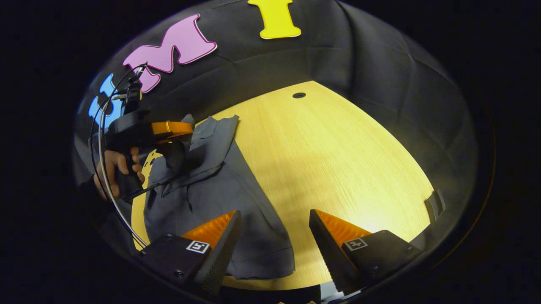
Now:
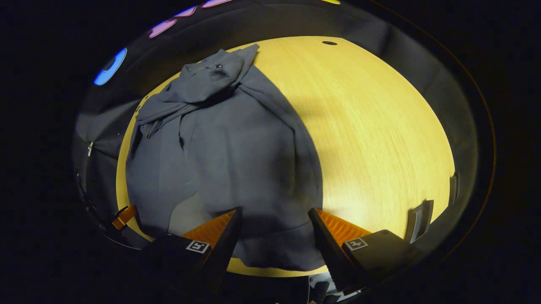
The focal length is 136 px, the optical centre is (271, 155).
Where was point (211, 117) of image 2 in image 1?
[208, 190]
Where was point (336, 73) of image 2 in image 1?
[297, 140]
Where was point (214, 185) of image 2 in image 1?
hidden
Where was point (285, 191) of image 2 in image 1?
[255, 240]
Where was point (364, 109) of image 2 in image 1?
[315, 174]
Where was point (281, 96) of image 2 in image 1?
[252, 175]
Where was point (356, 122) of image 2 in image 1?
[307, 187]
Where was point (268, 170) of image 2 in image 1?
[244, 228]
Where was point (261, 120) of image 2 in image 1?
[240, 195]
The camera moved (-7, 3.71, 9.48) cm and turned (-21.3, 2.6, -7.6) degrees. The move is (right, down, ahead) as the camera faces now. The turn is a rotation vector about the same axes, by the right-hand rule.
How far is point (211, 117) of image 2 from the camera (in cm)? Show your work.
Match in image 1: (208, 190)
Lens distortion: too large to triangulate
Depth by eye ≈ 21.1 cm
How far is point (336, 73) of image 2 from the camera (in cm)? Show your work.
Match in image 1: (297, 140)
Lens distortion: too large to triangulate
Depth by eye ≈ 20.4 cm
